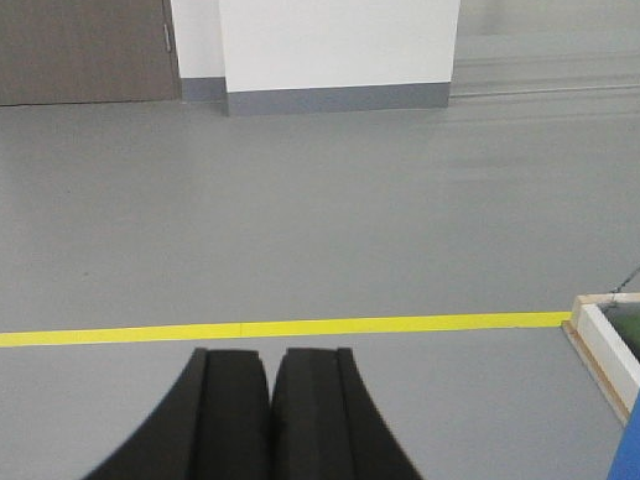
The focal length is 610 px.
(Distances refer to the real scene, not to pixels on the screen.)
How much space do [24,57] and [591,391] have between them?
2.624 m

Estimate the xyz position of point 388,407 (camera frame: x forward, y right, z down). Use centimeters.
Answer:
(124.9, 13.6, 33.8)

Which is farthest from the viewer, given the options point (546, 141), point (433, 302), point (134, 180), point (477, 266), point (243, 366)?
point (546, 141)

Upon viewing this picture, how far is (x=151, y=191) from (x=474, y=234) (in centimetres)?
107.2

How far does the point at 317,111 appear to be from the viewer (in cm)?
266.2

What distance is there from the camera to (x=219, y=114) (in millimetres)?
2675

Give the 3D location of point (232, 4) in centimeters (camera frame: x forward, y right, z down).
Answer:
(241.5, -35.1, -94.0)

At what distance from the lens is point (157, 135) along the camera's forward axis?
2.486 metres

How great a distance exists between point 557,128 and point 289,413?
2.565m

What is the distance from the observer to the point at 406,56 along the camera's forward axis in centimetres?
257.1

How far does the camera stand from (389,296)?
1.568 meters

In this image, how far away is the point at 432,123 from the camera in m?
2.528

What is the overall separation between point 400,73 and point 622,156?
0.905 metres

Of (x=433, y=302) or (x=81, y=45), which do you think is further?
(x=81, y=45)

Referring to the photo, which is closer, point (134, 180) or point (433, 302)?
point (433, 302)

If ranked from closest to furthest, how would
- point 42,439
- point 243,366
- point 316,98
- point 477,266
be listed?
point 243,366
point 42,439
point 477,266
point 316,98

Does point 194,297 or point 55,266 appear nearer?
point 194,297

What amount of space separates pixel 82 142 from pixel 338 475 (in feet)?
8.485

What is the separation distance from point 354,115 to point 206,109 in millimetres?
672

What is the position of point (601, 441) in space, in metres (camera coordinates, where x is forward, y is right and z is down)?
(1.194, 0.522, 0.376)

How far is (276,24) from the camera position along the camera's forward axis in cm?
246.6

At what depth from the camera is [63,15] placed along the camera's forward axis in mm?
2622

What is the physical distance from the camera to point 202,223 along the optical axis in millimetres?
1889
